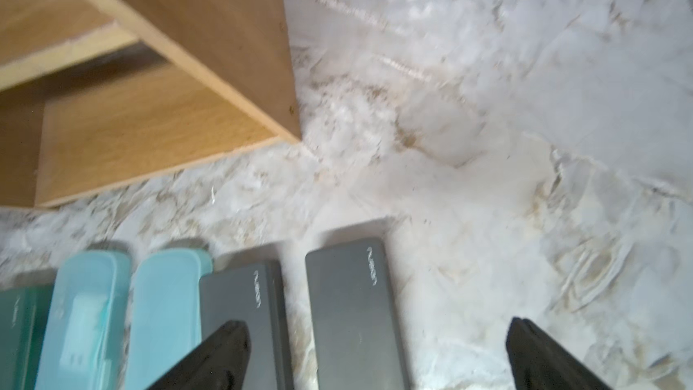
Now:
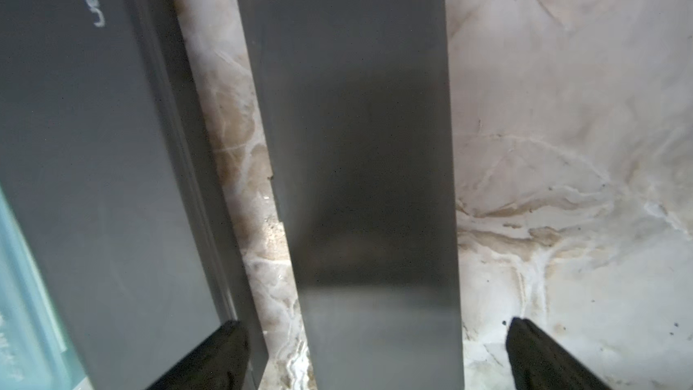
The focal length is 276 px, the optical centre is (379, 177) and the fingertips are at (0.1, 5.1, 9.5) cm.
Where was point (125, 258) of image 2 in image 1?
out of view
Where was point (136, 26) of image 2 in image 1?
[270, 304]
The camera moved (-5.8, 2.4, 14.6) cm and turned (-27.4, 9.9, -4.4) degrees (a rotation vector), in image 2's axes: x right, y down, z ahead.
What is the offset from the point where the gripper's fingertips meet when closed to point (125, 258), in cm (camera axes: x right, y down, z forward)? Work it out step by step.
Match in image 1: out of view, so can't triangulate
Estimated depth ≈ 11.0 cm
Right of the camera ≈ -10.2 cm
Down from the camera ≈ 3.0 cm
From the fingertips = (right, down, depth) − fingertips = (-10.2, 3.0, 11.0) − (0.1, 5.1, 9.5) = (-10.3, -2.1, 1.5) cm
Would the fingertips close on that exact spot? no
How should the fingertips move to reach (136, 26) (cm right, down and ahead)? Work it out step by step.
Match in image 1: (270, 304)
Lens distortion: small, but non-square pixels can throw off triangulation
Estimated depth ≈ 9.3 cm
Right of the camera ≈ -8.2 cm
Down from the camera ≈ -4.7 cm
From the fingertips = (right, down, depth) − fingertips = (-8.2, -4.7, 9.3) − (0.1, 5.1, 9.5) = (-8.3, -9.8, -0.2) cm
Would the fingertips close on that exact spot? no
